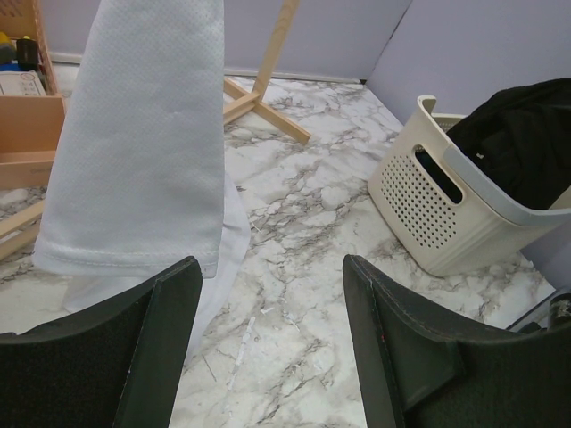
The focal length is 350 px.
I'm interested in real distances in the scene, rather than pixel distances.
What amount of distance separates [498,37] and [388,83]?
0.990 feet

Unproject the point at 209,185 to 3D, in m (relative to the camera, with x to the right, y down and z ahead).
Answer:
(-0.034, -0.014, 0.150)

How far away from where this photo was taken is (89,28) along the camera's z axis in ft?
2.02

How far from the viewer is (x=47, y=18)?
576mm

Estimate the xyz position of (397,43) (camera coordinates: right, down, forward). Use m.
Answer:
(0.303, -0.490, 0.967)

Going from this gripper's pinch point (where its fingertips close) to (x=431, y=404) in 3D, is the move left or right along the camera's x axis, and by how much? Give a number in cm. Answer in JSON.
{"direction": "right", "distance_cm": 3.4}

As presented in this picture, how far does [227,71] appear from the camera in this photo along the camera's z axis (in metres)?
0.80

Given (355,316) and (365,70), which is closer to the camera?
(355,316)

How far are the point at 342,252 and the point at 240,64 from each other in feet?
1.74

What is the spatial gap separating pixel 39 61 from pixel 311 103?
53.5 centimetres

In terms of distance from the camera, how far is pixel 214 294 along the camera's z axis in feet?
1.42

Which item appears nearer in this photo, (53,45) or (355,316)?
(355,316)

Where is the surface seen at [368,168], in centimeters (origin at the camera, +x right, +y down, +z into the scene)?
(17.1, -10.8, 74.6)

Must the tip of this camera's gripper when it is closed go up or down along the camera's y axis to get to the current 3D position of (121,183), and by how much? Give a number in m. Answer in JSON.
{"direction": "up", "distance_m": 0.033}

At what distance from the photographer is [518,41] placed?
0.74 meters

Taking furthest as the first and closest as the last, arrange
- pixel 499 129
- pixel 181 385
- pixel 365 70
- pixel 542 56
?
pixel 365 70 > pixel 542 56 > pixel 499 129 > pixel 181 385

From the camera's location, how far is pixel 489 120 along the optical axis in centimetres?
48.5

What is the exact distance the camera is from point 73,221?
6.11 inches

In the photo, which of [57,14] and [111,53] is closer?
[111,53]

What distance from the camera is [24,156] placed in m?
0.46

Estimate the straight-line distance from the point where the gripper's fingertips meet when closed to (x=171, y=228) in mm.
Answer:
49

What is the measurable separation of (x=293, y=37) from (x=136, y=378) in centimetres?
88.6

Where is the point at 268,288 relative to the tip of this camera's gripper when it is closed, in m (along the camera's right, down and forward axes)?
(-0.019, 0.075, 0.320)

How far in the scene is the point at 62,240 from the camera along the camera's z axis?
158 mm

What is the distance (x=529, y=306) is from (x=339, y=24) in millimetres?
757

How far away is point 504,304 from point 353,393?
38.0 cm

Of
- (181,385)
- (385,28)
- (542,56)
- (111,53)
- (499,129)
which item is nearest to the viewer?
(111,53)
